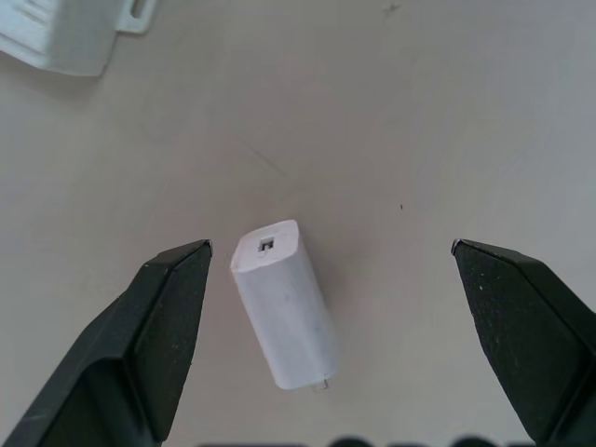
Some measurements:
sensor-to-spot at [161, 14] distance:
5 inches
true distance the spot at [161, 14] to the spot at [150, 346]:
4 inches
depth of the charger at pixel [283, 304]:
5 inches
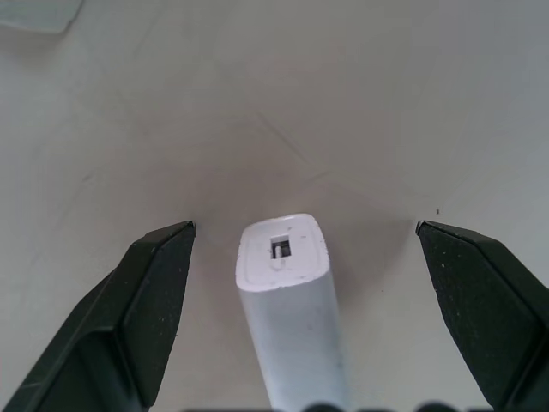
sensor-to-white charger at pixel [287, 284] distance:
3 inches
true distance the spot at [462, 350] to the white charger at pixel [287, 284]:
2 inches
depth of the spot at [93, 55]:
3 inches
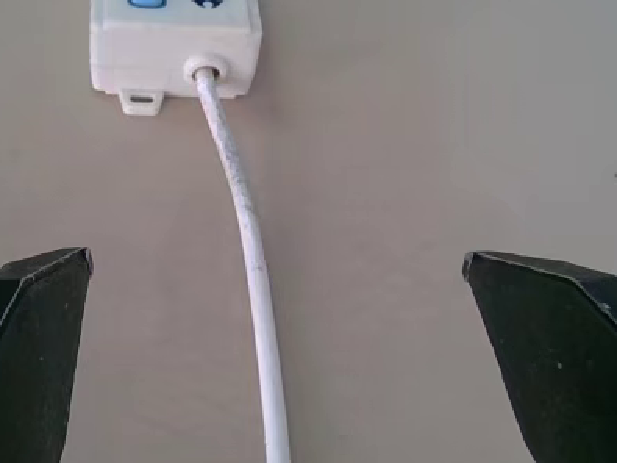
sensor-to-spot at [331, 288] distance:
8 inches
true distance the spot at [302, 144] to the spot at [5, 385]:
8 inches
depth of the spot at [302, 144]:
10 inches
